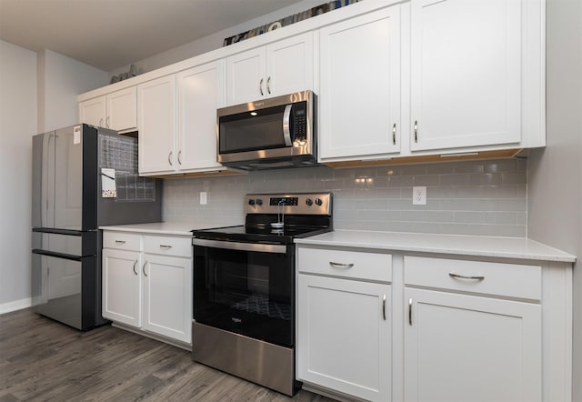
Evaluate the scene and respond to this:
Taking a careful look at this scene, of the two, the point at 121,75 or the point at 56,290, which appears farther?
the point at 121,75

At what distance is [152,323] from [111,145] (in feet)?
5.05

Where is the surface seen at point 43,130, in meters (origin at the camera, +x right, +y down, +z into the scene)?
(-2.53, -0.72, 3.09)

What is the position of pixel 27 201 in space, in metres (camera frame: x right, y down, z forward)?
(-2.70, 0.00, 3.09)

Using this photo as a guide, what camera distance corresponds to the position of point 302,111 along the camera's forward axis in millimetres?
1858

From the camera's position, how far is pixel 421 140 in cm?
161

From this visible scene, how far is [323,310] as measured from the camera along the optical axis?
1.60 meters

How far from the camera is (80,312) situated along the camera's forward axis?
8.11 feet

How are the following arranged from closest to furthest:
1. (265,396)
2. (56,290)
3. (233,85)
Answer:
(265,396), (233,85), (56,290)

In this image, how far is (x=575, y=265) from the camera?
3.66ft

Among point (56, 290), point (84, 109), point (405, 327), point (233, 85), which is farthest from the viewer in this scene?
point (84, 109)

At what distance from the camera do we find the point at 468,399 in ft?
4.27

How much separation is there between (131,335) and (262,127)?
77.8 inches

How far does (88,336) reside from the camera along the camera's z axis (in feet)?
7.89

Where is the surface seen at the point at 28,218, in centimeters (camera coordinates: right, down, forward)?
(-269, 18, 309)

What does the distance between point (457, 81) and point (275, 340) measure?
168cm

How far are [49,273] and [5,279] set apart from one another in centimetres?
66

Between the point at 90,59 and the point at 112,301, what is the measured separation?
2.62 m

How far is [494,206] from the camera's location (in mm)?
1713

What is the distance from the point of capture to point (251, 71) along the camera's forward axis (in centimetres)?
213

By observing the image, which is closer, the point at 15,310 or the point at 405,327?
the point at 405,327

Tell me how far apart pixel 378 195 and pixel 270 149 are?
30.8 inches

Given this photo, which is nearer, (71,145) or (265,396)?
(265,396)
